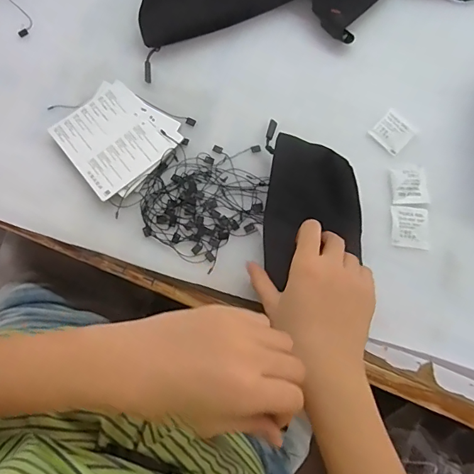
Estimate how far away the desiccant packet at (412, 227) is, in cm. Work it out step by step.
Opposite edges: (409, 206), (409, 248)
Actual size ≈ 4.3 cm
Size in pixels = 248 - 206 = 42 px
Focal length ≈ 430 px
Distance from the camera = focal length * actual size / size in pixels = 430 * 4.3 / 42 = 44.0 cm
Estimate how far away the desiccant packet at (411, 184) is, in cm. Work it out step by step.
Opposite edges: (390, 186), (427, 186)
Actual size ≈ 3.9 cm
Size in pixels = 427 - 390 = 37 px
Distance from the camera = focal length * actual size / size in pixels = 430 * 3.9 / 37 = 45.3 cm
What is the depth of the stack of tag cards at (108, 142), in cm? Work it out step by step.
Opposite edges: (94, 193), (178, 121)
Actual size ≈ 11.7 cm
Size in pixels = sqrt((178 - 94)^2 + (193 - 121)^2) = 111 px
Distance from the camera = focal length * actual size / size in pixels = 430 * 11.7 / 111 = 45.3 cm
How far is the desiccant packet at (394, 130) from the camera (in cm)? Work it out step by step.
Opposite edges: (379, 120), (406, 145)
Actual size ≈ 4.1 cm
Size in pixels = sqrt((406 - 379)^2 + (145 - 120)^2) = 37 px
Distance from the camera = focal length * actual size / size in pixels = 430 * 4.1 / 37 = 47.6 cm
